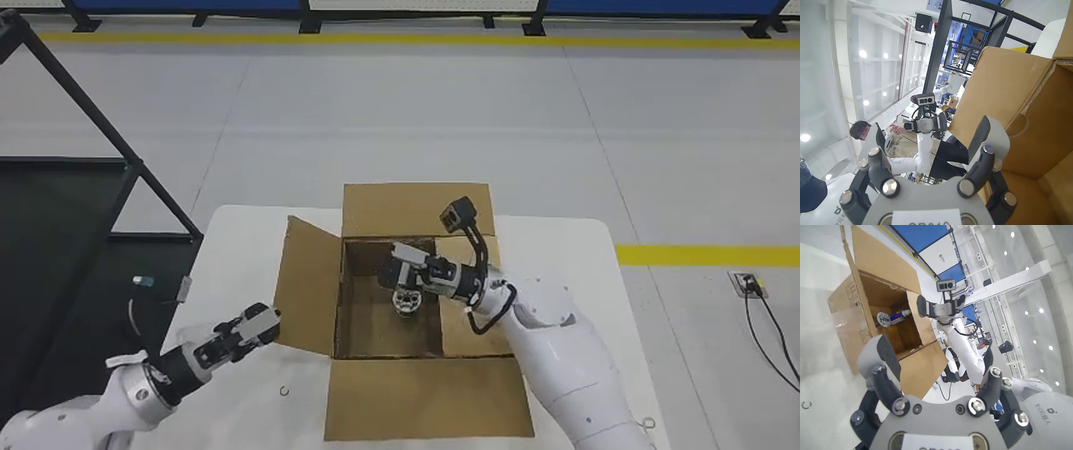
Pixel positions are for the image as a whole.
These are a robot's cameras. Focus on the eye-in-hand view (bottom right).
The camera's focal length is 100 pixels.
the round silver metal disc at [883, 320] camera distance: 39 centimetres
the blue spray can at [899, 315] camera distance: 42 centimetres
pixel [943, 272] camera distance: 381 centimetres
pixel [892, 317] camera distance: 44 centimetres
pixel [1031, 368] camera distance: 587 centimetres
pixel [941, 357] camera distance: 47 centimetres
